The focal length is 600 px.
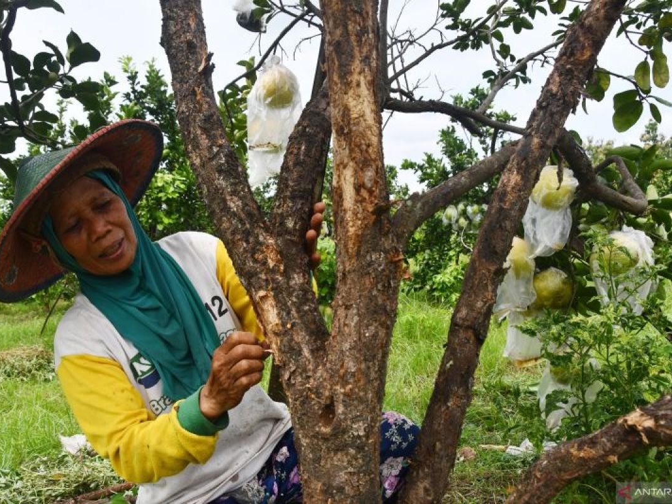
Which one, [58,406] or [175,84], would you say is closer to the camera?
[175,84]

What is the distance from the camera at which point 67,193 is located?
149 cm

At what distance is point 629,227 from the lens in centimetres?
197

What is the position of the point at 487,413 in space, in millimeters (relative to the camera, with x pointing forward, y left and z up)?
(2822, -710, -759)

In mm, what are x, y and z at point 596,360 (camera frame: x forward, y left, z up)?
(2273, -980, -410)

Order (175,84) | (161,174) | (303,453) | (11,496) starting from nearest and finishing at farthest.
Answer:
(303,453)
(175,84)
(11,496)
(161,174)

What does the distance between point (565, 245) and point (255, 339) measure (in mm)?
1129

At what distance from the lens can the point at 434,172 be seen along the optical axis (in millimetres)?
5737

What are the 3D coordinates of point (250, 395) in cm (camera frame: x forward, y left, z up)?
(173, 25, -42)

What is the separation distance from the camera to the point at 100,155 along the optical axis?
1600 millimetres

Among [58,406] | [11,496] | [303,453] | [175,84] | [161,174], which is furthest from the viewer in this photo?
[161,174]

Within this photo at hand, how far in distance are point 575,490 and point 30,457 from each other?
2.52 meters

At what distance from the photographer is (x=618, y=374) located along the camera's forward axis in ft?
5.37

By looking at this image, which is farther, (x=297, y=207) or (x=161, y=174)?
(x=161, y=174)

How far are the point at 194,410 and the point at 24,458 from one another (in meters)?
2.18

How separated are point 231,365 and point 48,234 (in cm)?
70

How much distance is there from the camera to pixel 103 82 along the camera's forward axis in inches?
197

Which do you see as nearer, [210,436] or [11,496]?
[210,436]

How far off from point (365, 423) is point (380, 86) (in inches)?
25.7

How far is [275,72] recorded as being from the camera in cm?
217

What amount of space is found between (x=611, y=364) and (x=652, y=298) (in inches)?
8.1

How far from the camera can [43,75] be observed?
194cm

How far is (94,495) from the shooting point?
2400 millimetres
